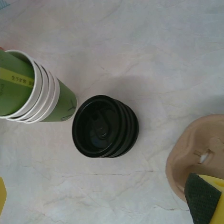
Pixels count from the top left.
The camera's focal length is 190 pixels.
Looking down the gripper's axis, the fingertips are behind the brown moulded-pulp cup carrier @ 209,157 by 11.8 centimeters.
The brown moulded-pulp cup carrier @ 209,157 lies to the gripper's right.
